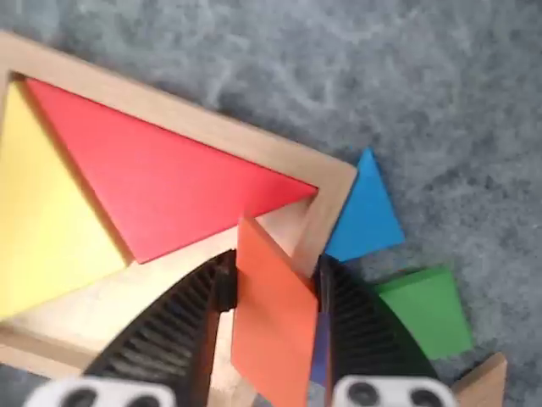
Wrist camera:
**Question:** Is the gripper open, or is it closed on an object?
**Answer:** The gripper is closed on an orange piece.

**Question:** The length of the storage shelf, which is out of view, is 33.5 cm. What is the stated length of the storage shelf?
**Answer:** The stated length of the storage shelf is 33.5 cm.

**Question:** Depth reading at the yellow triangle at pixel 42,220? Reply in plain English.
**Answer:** The depth of the yellow triangle at pixel 42,220 is 13.3 cm.

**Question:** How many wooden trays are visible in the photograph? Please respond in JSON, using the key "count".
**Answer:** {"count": 1}

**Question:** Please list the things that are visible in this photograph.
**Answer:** Gripper, wooden tray, coloured puzzle pieces, grey surface

